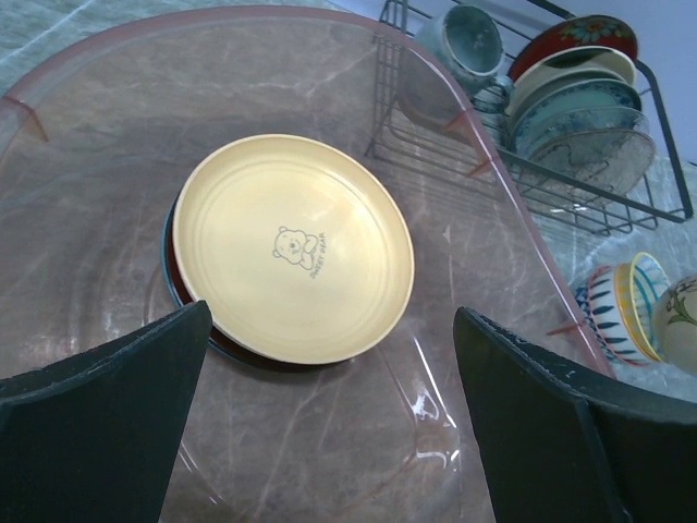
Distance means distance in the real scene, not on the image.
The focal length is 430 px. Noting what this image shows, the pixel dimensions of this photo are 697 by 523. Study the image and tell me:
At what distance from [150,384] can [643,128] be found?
57.7cm

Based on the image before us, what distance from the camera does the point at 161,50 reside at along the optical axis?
41.5cm

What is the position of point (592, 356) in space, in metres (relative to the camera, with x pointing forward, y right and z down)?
(0.292, 0.170, 0.064)

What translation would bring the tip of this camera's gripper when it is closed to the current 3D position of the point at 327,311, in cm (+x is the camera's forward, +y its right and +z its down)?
(20.0, -1.0, 2.0)

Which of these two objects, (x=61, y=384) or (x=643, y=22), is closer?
(x=61, y=384)

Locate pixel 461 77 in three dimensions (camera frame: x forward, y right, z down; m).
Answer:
(0.447, 0.121, -0.197)

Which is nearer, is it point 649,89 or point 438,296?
point 438,296

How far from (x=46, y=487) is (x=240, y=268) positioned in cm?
26.5

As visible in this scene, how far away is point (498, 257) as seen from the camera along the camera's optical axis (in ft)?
1.67

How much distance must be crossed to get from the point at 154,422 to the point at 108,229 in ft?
0.92

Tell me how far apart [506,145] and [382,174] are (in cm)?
18.6

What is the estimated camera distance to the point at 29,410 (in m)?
0.07

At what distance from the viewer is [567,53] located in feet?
1.60

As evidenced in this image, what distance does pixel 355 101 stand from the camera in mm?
497

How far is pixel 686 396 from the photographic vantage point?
56.6 centimetres

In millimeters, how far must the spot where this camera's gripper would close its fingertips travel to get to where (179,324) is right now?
50

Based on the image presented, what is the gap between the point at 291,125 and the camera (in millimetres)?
448

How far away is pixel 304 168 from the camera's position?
38.5cm

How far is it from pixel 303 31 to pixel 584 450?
1.077 feet

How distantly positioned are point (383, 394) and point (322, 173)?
0.21 meters

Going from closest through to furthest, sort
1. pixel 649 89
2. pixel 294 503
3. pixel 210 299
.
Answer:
pixel 210 299 → pixel 294 503 → pixel 649 89

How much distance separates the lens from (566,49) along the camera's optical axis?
489mm

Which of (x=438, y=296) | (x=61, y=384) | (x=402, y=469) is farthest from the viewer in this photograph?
(x=438, y=296)

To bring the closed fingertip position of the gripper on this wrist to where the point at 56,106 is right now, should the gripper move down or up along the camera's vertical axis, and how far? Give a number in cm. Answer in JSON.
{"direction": "up", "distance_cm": 10.0}

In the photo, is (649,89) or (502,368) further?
(649,89)

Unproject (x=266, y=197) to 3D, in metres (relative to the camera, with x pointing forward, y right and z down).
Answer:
(0.364, -0.069, -0.057)

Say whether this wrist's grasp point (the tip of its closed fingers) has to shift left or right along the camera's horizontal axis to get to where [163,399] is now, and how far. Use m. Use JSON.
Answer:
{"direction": "left", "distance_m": 0.044}
